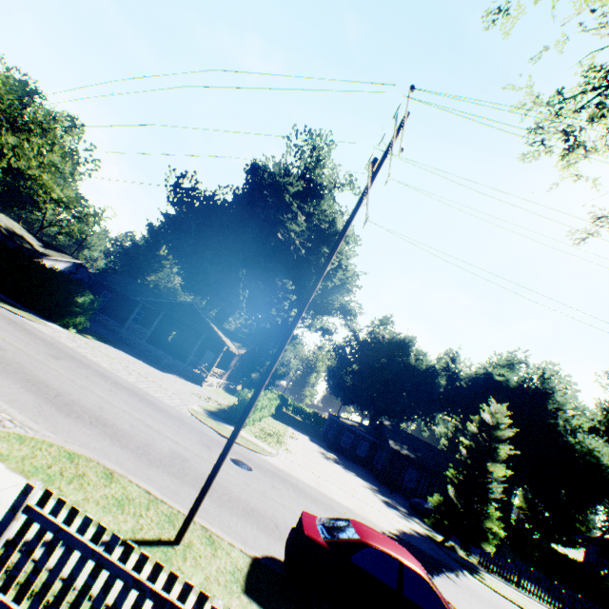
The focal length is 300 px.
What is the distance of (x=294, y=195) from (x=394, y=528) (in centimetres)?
3245

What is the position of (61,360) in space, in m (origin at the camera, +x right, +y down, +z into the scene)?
(-10.98, 2.52, 13.76)

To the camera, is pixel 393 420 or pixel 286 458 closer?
pixel 286 458

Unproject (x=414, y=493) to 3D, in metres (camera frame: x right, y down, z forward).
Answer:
(10.48, 18.01, 29.03)

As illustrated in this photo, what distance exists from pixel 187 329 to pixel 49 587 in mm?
34173

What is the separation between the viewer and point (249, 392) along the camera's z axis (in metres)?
20.4

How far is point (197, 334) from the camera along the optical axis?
117ft

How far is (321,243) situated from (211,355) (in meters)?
20.5

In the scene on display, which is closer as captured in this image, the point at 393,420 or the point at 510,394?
the point at 510,394

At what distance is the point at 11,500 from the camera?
4781mm

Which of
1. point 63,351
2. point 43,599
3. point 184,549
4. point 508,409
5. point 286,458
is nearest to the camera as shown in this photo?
point 43,599

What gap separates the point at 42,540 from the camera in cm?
343

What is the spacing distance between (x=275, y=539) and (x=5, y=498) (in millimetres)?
6159

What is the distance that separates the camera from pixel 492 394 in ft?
129

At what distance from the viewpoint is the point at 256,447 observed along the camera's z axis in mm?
16531

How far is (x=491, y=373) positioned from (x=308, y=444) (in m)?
28.3

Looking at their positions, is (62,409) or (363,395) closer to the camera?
(62,409)

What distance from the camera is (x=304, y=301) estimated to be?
7160mm

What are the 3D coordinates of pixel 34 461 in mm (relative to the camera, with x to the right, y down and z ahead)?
(-5274, 3079, 5953)

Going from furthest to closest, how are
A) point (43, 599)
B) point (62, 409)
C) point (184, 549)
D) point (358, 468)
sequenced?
point (358, 468) > point (62, 409) > point (184, 549) > point (43, 599)

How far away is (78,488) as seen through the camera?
19.2 feet

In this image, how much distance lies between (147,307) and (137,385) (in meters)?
22.7

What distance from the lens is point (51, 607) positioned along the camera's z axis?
10.7 ft
